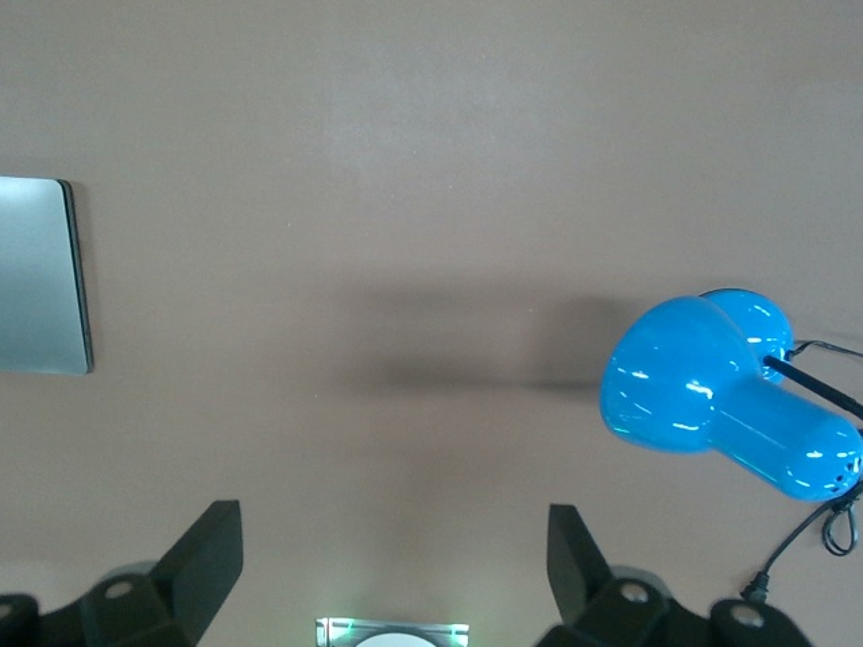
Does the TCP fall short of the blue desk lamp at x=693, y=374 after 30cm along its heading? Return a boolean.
false
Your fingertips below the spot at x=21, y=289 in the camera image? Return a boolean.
true
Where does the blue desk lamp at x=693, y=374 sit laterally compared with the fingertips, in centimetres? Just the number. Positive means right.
+16.9
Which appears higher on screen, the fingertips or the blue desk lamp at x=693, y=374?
the blue desk lamp at x=693, y=374
